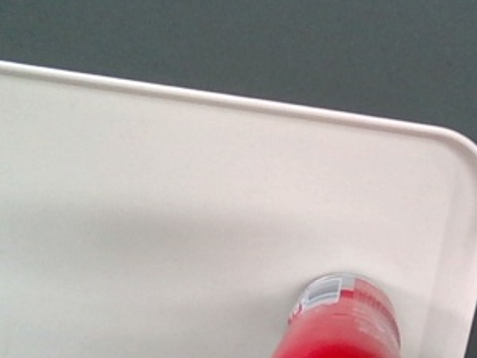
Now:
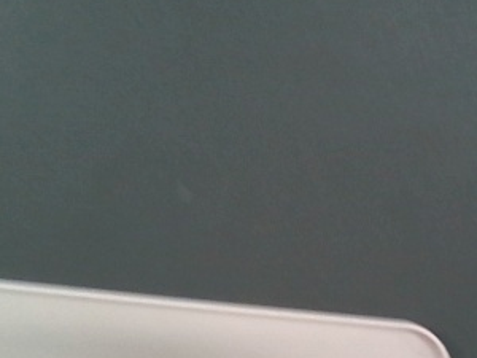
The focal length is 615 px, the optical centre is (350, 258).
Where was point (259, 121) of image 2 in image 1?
out of view
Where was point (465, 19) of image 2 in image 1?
out of view
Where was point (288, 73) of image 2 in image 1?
out of view
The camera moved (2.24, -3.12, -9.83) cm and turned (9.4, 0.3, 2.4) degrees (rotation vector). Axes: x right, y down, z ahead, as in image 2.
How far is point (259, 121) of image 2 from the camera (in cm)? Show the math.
Match in image 1: out of view, so can't triangulate
Depth ~ 35.7 cm
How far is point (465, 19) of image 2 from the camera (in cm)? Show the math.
Match in image 1: out of view, so can't triangulate
Depth ~ 34.6 cm
